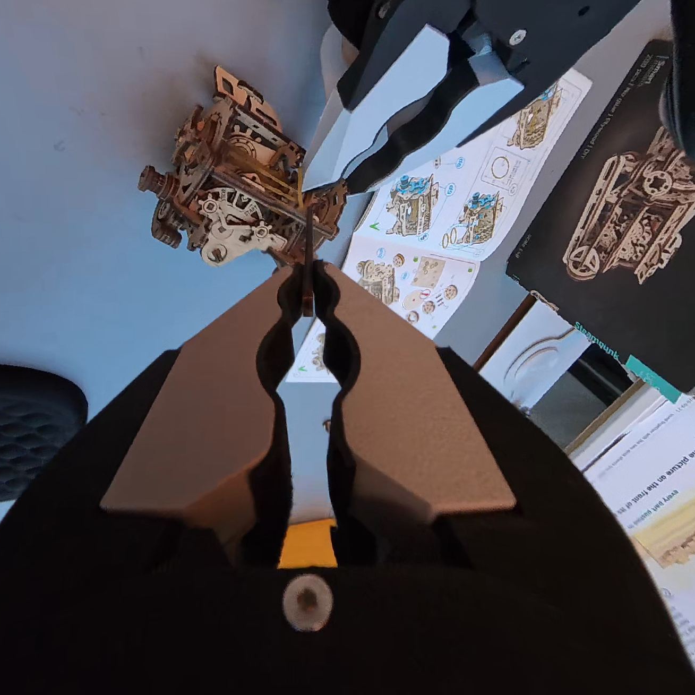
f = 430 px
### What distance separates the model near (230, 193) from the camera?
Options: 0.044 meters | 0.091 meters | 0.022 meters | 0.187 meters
0.187 meters

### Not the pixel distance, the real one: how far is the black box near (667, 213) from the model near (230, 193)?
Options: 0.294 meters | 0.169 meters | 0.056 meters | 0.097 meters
0.294 meters

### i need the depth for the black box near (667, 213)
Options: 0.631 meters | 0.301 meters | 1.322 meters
0.301 meters

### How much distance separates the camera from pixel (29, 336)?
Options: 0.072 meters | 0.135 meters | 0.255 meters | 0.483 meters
0.255 meters

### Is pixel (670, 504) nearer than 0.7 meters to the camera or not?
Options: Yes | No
Yes

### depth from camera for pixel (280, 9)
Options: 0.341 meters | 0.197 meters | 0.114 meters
0.197 meters

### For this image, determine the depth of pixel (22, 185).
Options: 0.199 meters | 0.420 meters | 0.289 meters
0.199 meters

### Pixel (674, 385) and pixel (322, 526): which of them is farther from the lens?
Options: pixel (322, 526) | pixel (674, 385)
pixel (322, 526)

